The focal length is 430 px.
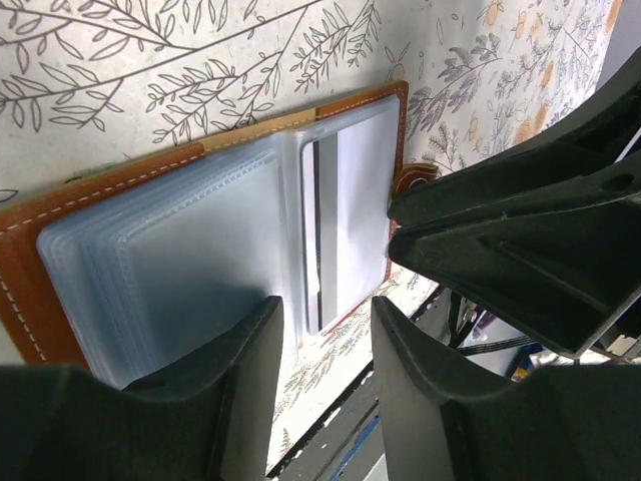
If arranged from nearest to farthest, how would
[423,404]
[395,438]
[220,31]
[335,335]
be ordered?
[423,404] → [395,438] → [220,31] → [335,335]

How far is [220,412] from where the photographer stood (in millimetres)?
66

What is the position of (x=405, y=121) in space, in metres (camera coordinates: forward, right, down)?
(0.193, 0.038, -0.053)

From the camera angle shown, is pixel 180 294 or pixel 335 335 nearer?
pixel 180 294

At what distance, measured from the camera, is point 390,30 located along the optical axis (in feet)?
0.540

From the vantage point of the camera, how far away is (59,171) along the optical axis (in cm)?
9.6

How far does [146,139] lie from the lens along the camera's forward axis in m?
0.108

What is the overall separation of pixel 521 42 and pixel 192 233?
25.8cm

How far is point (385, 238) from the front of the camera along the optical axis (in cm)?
20.3

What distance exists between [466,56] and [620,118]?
0.087m

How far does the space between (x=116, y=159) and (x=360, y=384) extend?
211mm

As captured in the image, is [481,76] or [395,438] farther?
[481,76]

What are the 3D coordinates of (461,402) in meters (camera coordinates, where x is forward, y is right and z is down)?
(0.046, 0.015, 0.018)

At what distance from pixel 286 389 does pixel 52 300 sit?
0.129m

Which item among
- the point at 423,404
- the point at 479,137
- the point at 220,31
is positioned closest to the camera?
the point at 423,404

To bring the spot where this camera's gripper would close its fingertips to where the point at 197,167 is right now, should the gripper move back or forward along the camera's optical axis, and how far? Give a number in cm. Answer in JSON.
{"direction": "back", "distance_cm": 3.5}

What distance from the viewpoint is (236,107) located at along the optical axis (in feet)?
0.409

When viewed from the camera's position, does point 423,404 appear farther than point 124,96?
No

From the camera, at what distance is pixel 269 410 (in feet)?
0.384

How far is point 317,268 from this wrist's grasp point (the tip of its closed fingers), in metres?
0.020

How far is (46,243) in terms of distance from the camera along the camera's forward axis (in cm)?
8.8

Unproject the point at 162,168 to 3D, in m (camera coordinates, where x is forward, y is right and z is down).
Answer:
(0.111, -0.040, -0.018)

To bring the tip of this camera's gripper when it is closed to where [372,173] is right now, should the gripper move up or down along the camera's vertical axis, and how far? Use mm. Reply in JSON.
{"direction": "up", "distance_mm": 47}

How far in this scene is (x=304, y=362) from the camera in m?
0.208

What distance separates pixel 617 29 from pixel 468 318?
0.420 m

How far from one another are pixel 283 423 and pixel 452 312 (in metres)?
0.189

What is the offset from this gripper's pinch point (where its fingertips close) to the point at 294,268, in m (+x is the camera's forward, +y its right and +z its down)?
(0.005, -0.011, -0.010)
